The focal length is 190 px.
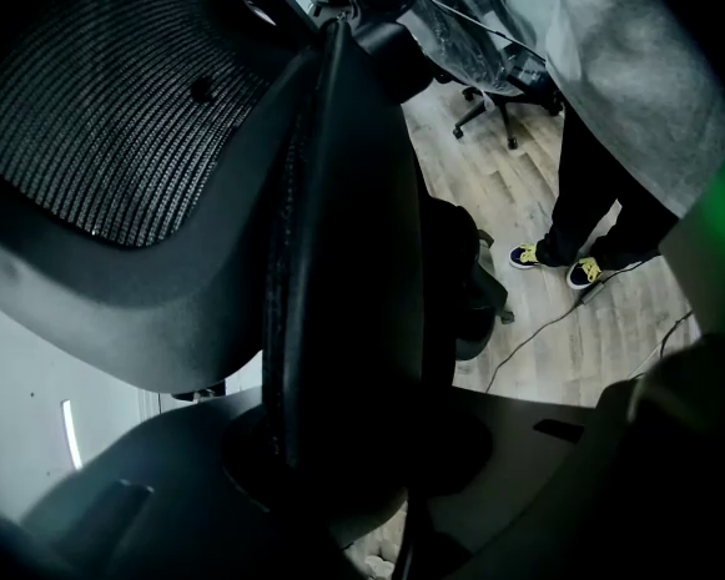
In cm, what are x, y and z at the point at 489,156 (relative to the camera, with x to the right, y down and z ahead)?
(75.6, -76.2, 84.3)

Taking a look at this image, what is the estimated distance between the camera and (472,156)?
91.6 cm

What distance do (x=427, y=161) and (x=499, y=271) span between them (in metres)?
0.894

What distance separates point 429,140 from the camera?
3.682 feet

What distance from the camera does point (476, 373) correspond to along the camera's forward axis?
0.835m

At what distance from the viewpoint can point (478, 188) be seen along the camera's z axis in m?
0.899

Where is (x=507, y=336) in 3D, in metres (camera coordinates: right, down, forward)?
(0.679, 0.221, 0.766)

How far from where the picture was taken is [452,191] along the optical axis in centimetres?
100.9

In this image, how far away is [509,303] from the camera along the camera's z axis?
77.6 cm

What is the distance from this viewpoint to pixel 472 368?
85.4 cm

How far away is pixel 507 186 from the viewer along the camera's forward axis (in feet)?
2.592

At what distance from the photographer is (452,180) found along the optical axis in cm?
100.7

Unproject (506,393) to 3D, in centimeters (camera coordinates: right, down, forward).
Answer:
(67.1, 48.6, 71.3)
